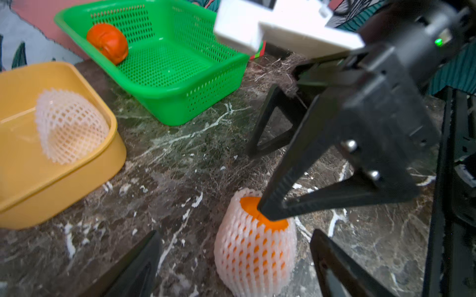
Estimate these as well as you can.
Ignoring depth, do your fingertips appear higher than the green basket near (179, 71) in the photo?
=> no
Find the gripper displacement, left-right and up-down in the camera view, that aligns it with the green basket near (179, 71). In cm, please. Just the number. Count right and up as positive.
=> (-12.9, 5.3)
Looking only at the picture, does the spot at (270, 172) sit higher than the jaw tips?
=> yes
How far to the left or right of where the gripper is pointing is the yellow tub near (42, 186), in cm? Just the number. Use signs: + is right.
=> -18.4
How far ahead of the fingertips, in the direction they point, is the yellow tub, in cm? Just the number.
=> 6.3
